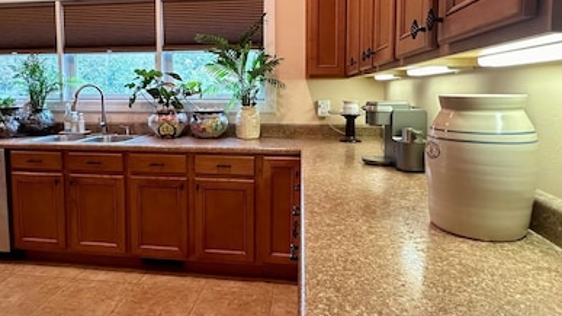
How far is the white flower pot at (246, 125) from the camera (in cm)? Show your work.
Edge pixels: (248, 105), (248, 140)
Real span ≈ 25.2 cm
Span in pixels = 140 − 105 = 35 px
Focal length ≈ 380 px
Depth = focal length × real span / span in pixels = 380 × 25.2 / 35 = 273.6 cm
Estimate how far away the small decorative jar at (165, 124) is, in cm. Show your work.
Edge pixels: (147, 126), (188, 124)
Real span ≈ 30.7 cm
Span in pixels = √((188 − 147)² + (126 − 124)²) = 41 px
Depth = focal length × real span / span in pixels = 380 × 30.7 / 41 = 284.5 cm
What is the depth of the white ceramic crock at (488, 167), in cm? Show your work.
Edge pixels: (481, 94), (481, 241)
Real span ≈ 34.3 cm
Span in pixels = 241 − 94 = 147 px
Depth = focal length × real span / span in pixels = 380 × 34.3 / 147 = 88.7 cm
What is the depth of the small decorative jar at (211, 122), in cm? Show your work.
Edge pixels: (189, 124), (229, 124)
Real span ≈ 29.1 cm
Span in pixels = 229 − 189 = 40 px
Depth = focal length × real span / span in pixels = 380 × 29.1 / 40 = 276.4 cm
